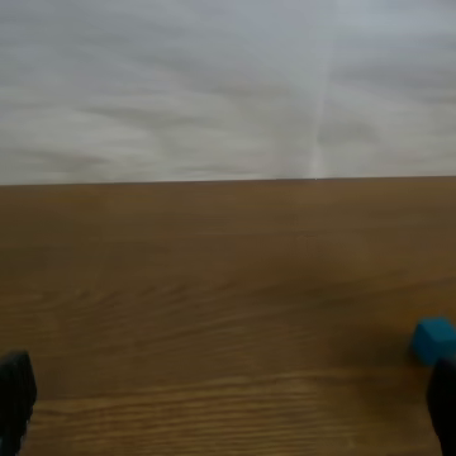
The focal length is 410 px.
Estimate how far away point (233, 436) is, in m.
0.276
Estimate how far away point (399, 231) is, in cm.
53.8
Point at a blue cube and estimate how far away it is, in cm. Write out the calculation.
Location: (436, 341)
Edge pixels: (416, 355), (452, 325)
Size in pixels = √((452 − 416)² + (355 − 325)²) = 47 px
True size ≈ 3.9 cm
Distance from the camera = focal length × true size ÷ size in pixels = 410 × 3.9 ÷ 47 = 34.0 cm
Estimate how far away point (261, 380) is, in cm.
31.7
